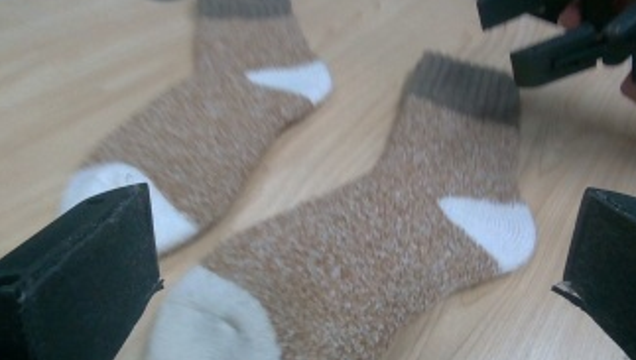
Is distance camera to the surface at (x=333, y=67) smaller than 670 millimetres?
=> yes
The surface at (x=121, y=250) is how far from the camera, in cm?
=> 8.0 centimetres
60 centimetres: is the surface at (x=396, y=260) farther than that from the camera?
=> no
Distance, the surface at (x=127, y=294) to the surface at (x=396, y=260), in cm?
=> 17.2 centimetres
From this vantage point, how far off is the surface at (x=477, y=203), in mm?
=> 266 millimetres
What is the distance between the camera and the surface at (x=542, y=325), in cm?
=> 21.2 centimetres
